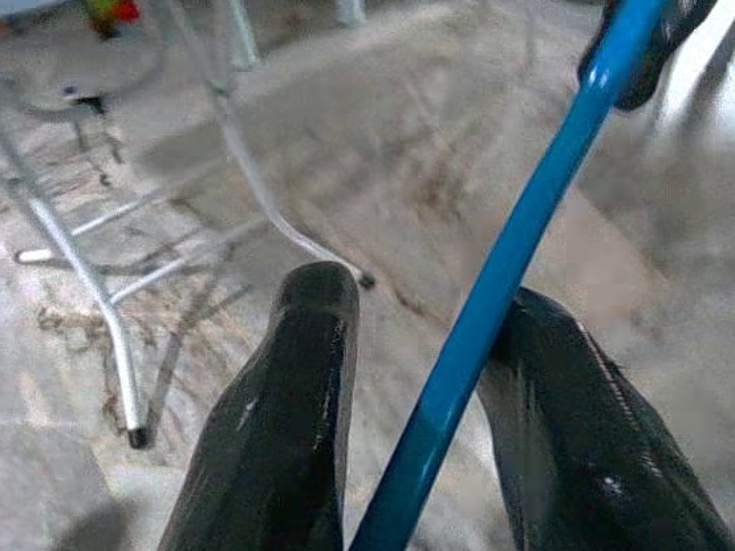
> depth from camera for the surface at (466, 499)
82.3 cm.
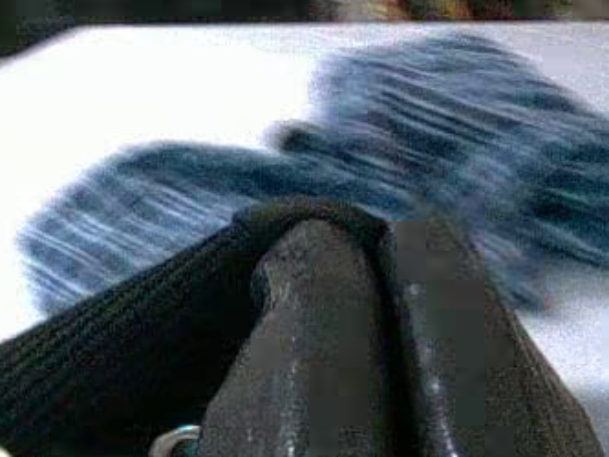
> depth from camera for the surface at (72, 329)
10.0 cm.
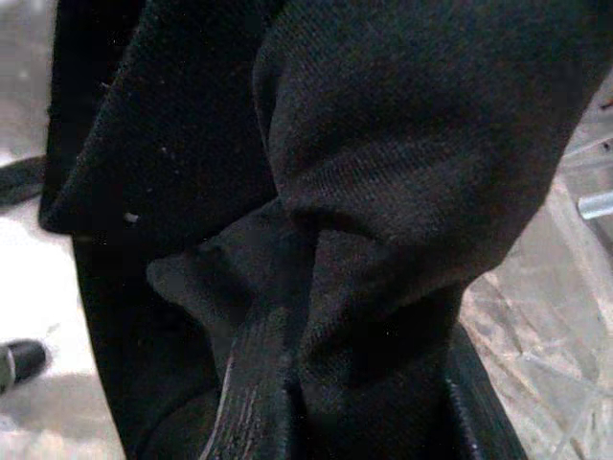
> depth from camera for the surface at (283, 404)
5.5 cm.
